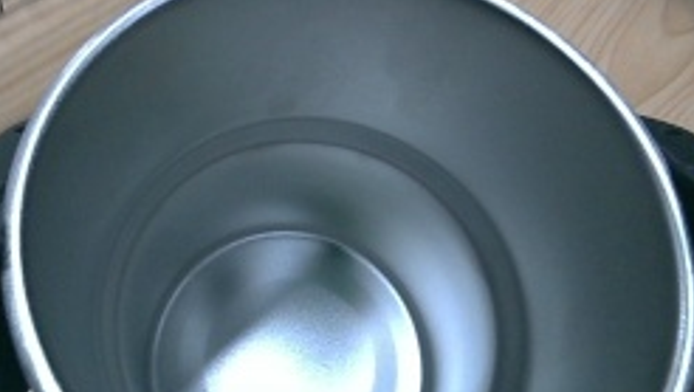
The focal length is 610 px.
Prompt: Is the surface at <320, 153> more in the foreground than the surface at <619, 77>?
Response: yes

Prompt: I want to know how far the surface at <320, 153> is from the surface at <619, 77>. Answer in a sentence.
Response: I'd say 155 millimeters.

Prompt: How do the surface at <260, 57> and the surface at <370, 176> compare, which is closer to the camera? Answer in a sentence.
Response: The surface at <260, 57> is in front.

